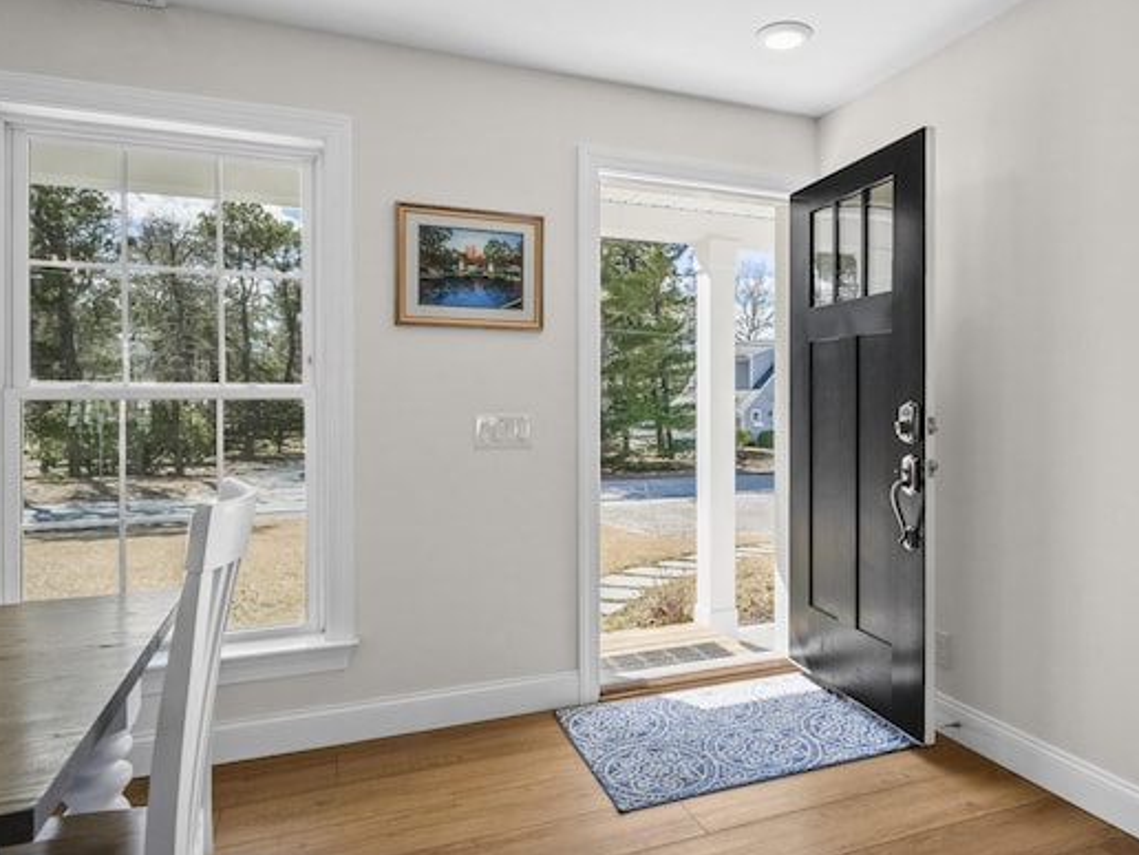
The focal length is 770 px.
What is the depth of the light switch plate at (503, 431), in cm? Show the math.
Edges: (473, 431), (532, 431)
Real size ≈ 21.8 cm
Size in pixels = 532 − 473 = 59 px
Depth = focal length × real size ÷ size in pixels = 770 × 21.8 ÷ 59 = 284.5 cm
